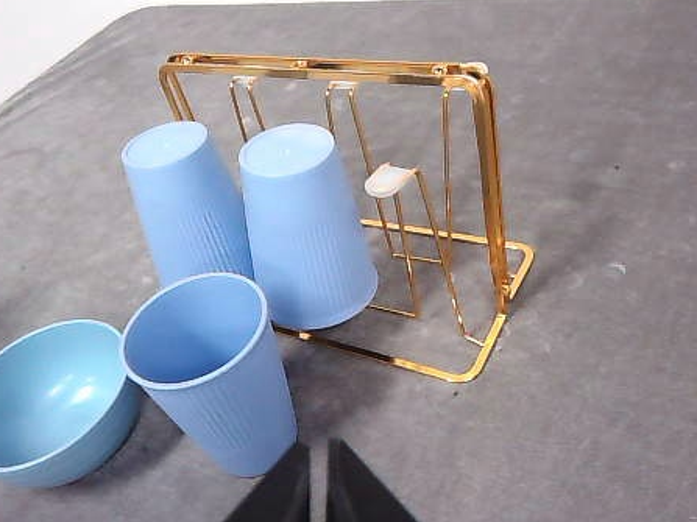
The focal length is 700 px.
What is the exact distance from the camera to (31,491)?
1.476 feet

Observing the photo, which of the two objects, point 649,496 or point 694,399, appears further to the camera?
point 694,399

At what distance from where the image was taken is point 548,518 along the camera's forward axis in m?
0.361

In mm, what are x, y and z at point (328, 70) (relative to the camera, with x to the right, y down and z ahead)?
(-12, -108, 406)

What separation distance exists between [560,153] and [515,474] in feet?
0.963

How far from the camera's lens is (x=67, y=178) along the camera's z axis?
760mm

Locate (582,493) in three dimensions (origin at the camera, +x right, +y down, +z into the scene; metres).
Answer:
(0.121, 0.121, 0.367)

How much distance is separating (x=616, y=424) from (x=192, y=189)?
28.1 cm

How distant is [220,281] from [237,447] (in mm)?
95

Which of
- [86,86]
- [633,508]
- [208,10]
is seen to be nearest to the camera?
[633,508]

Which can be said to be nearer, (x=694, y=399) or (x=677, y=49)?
(x=694, y=399)

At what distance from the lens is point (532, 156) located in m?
0.587

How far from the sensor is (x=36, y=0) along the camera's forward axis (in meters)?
1.058

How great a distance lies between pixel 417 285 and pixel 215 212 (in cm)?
15.6

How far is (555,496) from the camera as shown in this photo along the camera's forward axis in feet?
1.209

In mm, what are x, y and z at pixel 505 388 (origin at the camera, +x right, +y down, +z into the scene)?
(95, 77, 426)

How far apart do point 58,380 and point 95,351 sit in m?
0.037

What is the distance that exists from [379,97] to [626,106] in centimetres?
23.1

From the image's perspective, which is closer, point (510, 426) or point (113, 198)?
point (510, 426)

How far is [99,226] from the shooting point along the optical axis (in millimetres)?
672

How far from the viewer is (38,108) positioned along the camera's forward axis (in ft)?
3.020

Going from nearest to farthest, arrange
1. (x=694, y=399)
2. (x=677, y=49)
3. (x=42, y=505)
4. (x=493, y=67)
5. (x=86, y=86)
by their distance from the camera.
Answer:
1. (x=694, y=399)
2. (x=42, y=505)
3. (x=677, y=49)
4. (x=493, y=67)
5. (x=86, y=86)

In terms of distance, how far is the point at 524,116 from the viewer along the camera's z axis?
0.632 m
